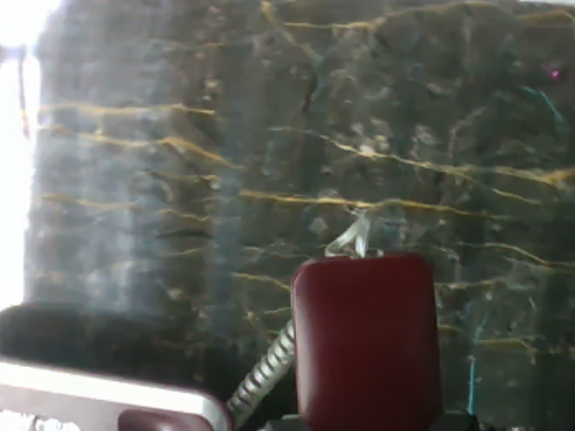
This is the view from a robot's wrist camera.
Where along the depth axis is the point at 35,184, counting from the camera? Tell me briefly. -> The point at 35,184 appears at a camera distance of 38.2cm.
What is the distance between the point at 189,413 and the point at 549,123, measured point to point? Tell me briefly. -> The 3D distance between the point at 189,413 and the point at 549,123 comes to 20.1cm.
Quick check: how far is the point at 65,403 from the point at 337,43? Tell me briefly. -> Going straight from the point at 65,403 to the point at 337,43 covers 20.1cm.
How far off is the point at 174,319 from whoever took this picture? Tell me briefly. -> The point at 174,319 is at a depth of 37.5cm.
Using depth, how far is the point at 242,400 from the point at 35,184? Tell me briefly. -> Straight-line distance, the point at 242,400 to the point at 35,184: 14.5cm.
Please tell me the depth of the point at 549,123 as seen from the camera. Tell me briefly. -> Relative to the camera, the point at 549,123 sits at a depth of 30.6cm.
From where this photo was taken, how far away is the point at 189,413? Tell me briefly. -> In camera coordinates, the point at 189,413 has a depth of 33.6cm.
Along the viewing direction, how far away is the point at 337,43? Tell me briefly. -> The point at 337,43 is at a depth of 32.7cm.
